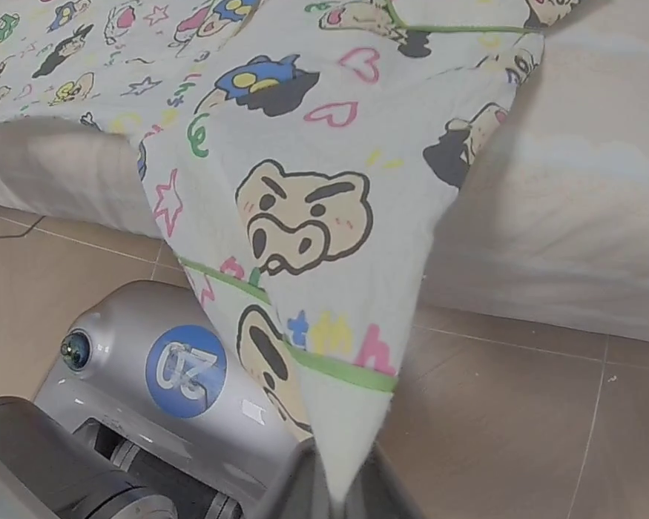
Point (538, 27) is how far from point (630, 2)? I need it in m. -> 0.080 m
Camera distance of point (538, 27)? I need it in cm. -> 16.8 cm
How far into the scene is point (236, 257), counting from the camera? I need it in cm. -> 11.5 cm
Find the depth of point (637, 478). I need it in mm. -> 422 mm
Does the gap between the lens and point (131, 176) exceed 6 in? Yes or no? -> yes
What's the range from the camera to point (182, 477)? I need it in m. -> 0.392 m
